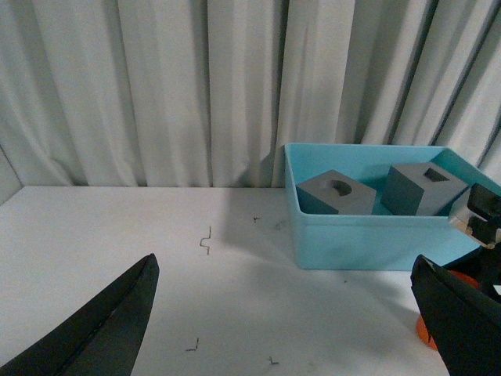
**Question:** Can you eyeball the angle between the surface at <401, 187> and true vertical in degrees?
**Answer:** 1

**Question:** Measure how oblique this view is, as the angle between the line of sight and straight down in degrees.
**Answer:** 59

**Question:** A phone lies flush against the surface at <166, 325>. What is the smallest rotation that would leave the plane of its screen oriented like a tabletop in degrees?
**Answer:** 0

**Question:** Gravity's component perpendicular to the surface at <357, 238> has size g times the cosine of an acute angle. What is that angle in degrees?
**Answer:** 85

